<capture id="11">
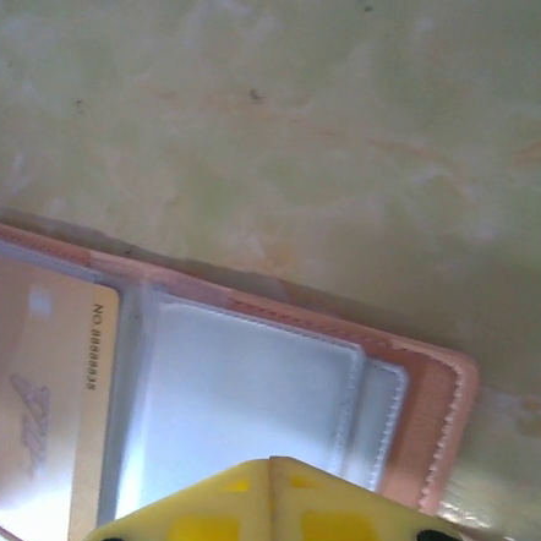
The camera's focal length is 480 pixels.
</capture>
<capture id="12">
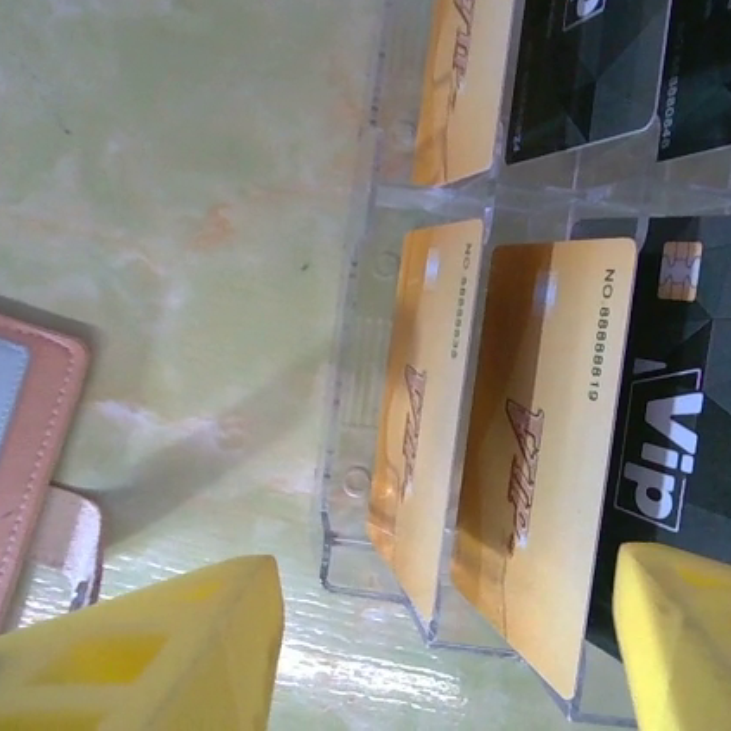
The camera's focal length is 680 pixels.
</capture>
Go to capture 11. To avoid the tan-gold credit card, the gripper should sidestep right.
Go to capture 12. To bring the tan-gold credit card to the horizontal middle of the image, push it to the left.
